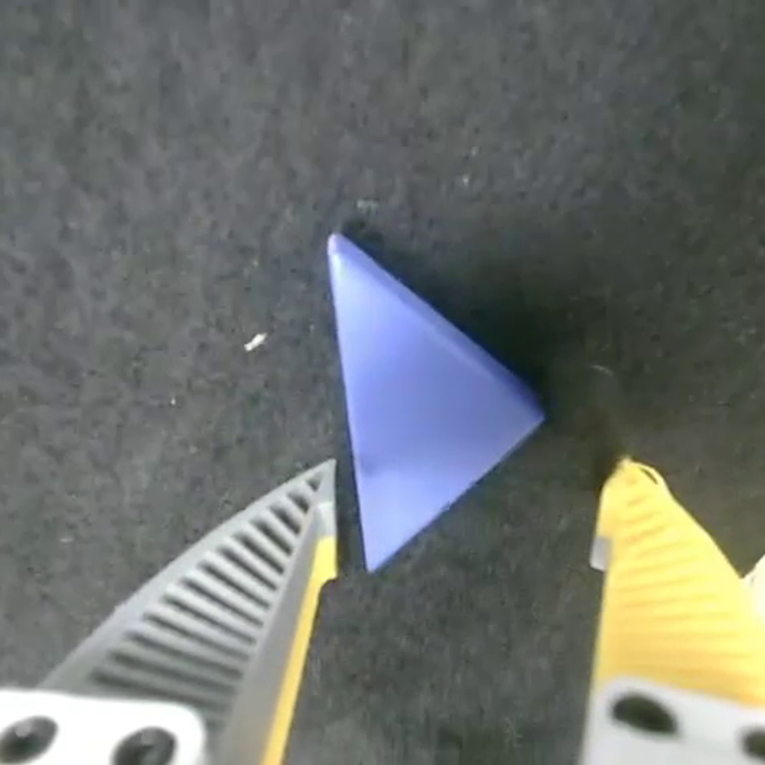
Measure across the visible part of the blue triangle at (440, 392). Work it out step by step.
Physical span ≈ 3.2 cm
Opposite edges: (346, 404), (524, 382)
Span in the image = √((524 − 346)² + (404 − 382)²) = 179 px
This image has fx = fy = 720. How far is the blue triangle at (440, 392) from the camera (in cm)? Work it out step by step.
Depth = focal length × physical span / span in the image = 720 × 3.2 / 179 = 12.9 cm
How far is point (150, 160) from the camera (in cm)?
10.6
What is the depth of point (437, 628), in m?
0.158
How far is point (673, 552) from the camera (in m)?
0.105
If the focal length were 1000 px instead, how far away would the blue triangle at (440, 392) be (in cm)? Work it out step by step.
Depth = focal length × physical span / span in the image = 1000 × 3.2 / 179 = 17.9 cm
